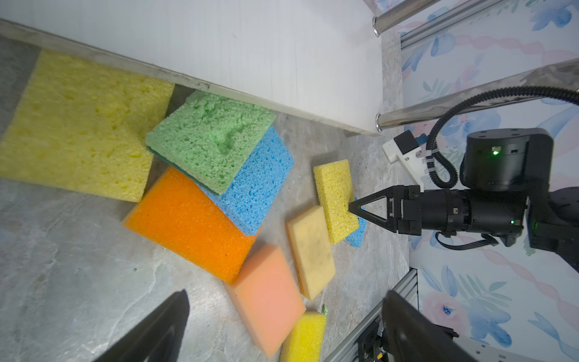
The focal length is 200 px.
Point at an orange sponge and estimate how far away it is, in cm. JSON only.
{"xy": [175, 216], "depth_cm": 18.0}
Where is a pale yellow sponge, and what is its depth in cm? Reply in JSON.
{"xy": [332, 176], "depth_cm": 34.1}
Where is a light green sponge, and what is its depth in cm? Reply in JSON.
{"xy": [206, 138], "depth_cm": 17.6}
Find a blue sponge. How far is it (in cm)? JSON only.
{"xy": [244, 202], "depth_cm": 20.7}
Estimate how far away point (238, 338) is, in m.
0.24
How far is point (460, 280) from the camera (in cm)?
61.7
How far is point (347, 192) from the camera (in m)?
0.36
